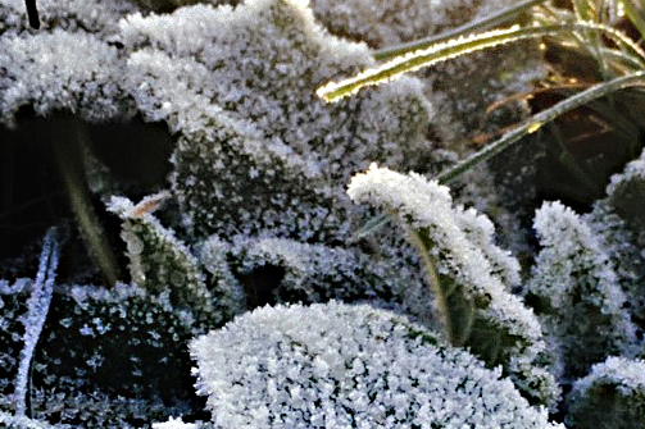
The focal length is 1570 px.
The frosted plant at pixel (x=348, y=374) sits 24 centimetres from the camera.
